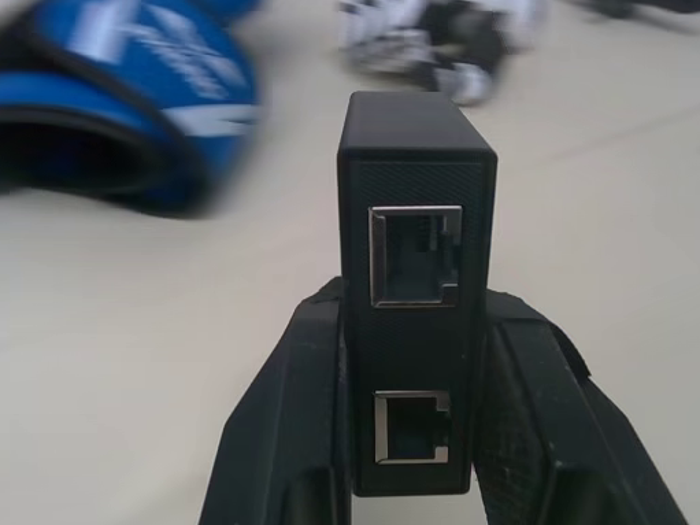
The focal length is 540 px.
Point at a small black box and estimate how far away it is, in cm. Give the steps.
Pixel: (417, 166)
Opposite edges: (345, 294), (484, 294)
Apparent size = 484 - 345 = 139 px
Physical size ≈ 1.9 cm
Depth = focal length × physical size / apparent size = 540 × 1.9 / 139 = 7.4 cm
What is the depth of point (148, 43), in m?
0.224
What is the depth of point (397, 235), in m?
0.073
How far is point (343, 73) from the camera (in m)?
0.369
